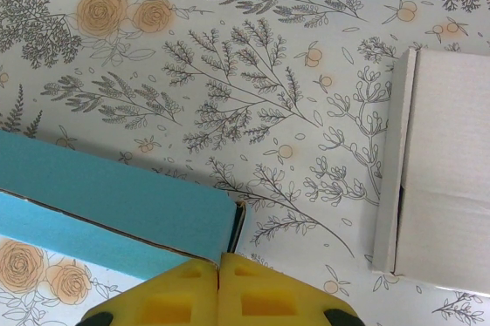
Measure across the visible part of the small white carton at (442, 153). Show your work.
True size ≈ 12.8 cm
Endpoints: (430, 283), (452, 52)
Apparent size = √((452 − 430)² + (283 − 52)²) = 232 px
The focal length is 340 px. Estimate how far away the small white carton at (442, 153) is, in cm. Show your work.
Distance from the camera = focal length × true size ÷ apparent size = 340 × 12.8 ÷ 232 = 18.8 cm
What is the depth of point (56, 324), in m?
0.231
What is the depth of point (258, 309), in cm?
7.3
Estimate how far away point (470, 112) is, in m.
0.185
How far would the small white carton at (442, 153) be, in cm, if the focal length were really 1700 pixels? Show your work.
Distance from the camera = focal length × true size ÷ apparent size = 1700 × 12.8 ÷ 232 = 93.8 cm
